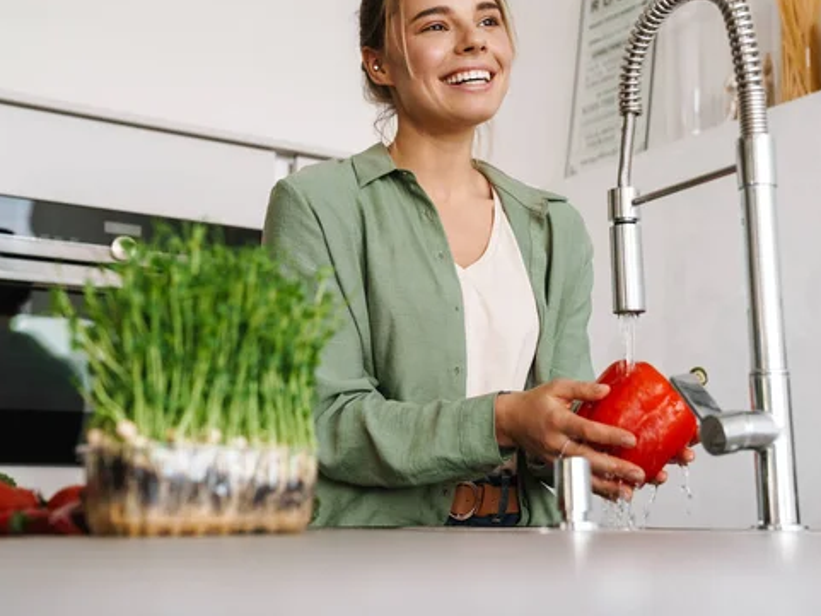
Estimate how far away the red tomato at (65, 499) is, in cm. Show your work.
Endpoints: (46, 502), (84, 490)
Real span ≈ 2.5 cm
Apparent span = √((84 − 46)² + (502 − 490)²) = 40 px
Focal length ≈ 1170 px
Depth = focal length × real span / apparent span = 1170 × 2.5 / 40 = 73.1 cm
